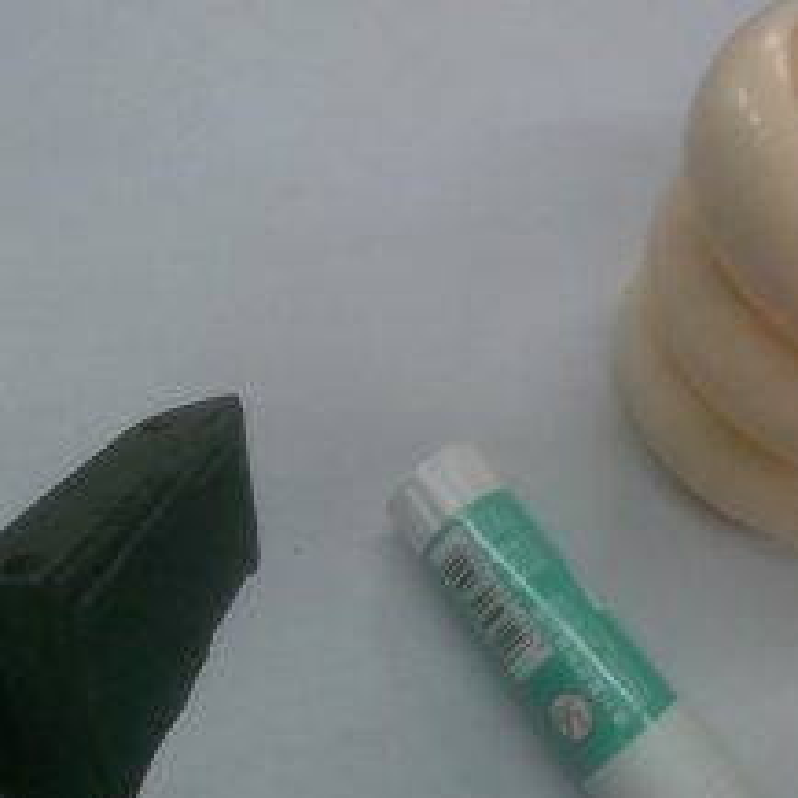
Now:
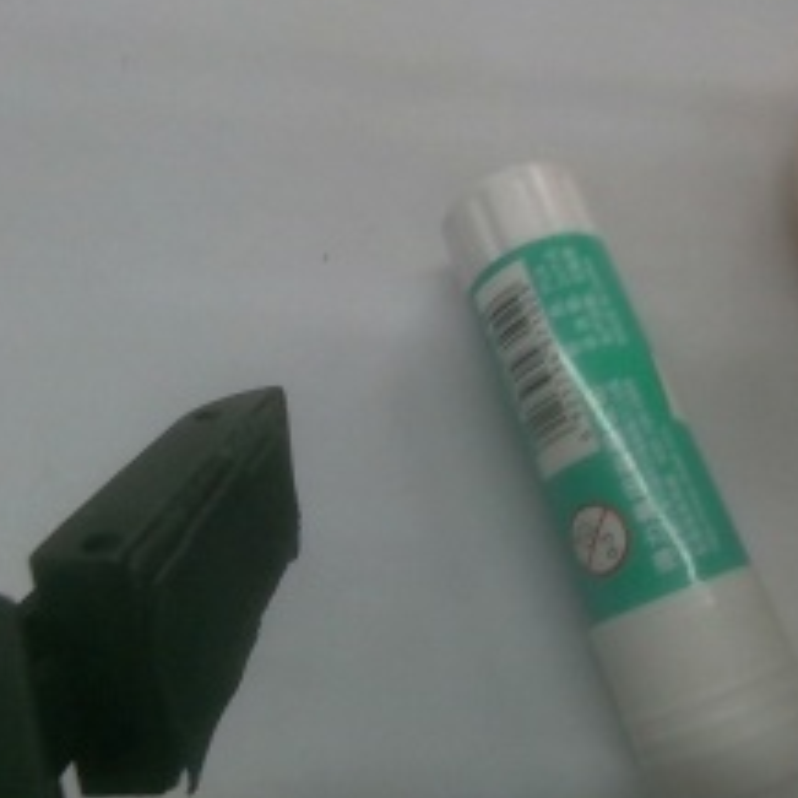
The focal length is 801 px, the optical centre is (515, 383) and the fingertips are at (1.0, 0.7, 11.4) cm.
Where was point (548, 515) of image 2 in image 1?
[524, 707]
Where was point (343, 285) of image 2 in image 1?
[317, 568]
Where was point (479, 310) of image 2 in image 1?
[435, 568]
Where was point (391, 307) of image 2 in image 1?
[359, 576]
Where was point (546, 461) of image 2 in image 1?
[517, 669]
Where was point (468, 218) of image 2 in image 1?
[407, 500]
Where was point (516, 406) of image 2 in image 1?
[483, 633]
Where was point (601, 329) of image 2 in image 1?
[528, 562]
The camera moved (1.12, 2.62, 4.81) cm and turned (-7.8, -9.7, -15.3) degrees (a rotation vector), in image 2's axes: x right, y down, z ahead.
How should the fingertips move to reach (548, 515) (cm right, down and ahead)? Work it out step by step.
Match in image 1: (524, 707)
Lens distortion: small
Without the rotation = (524, 707) rotated by (7.8, 9.7, 15.3) degrees = (587, 598)
Disparity in y = 598 − 515 = 83 px
Pixels from centre = 598 − 383 = 215 px
Depth = (focal length × move down − pixels from centre × move ahead) ÷ disparity = (801 × 2.62 − 215 × 4.81) ÷ 83 = (2098.62 − 1034.15) ÷ 83 = 1064.47 ÷ 83 = 12.8 cm
Right of the camera = (x − centre x) × depth ÷ focal length = (548 − 515) × 12.8 ÷ 801 = 0.5 cm
Down from the camera = (y − centre y) × depth ÷ focal length = (515 − 383) × 12.8 ÷ 801 = 2.1 cm
Offset = (right, down, depth) − fingertips = (0.5, 2.1, 12.8) − (1.0, 0.7, 11.4) = (-0.5, 1.4, 1.4) cm
Would the fingertips close on that exact spot? no
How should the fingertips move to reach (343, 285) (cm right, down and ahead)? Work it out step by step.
Match in image 1: (317, 568)
Lens distortion: small
Without the rotation = (317, 568) rotated by (7.8, 9.7, 15.3) degrees = (432, 415)
Disparity in y = 415 − 285 = 130 px
Pixels from centre = 415 − 383 = 32 px
Depth = (focal length × move down − pixels from centre × move ahead) ÷ disparity = (801 × 2.62 − 32 × 4.81) ÷ 130 = (2098.62 − 153.92) ÷ 130 = 1944.7 ÷ 130 = 15.0 cm
Right of the camera = (x − centre x) × depth ÷ focal length = (343 − 515) × 15.0 ÷ 801 = -3.2 cm
Down from the camera = (y − centre y) × depth ÷ focal length = (285 − 383) × 15.0 ÷ 801 = -1.8 cm
Offset = (right, down, depth) − fingertips = (-3.2, -1.8, 15.0) − (1.0, 0.7, 11.4) = (-4.2, -2.5, 3.6) cm
Would the fingertips close on that exact spot? no
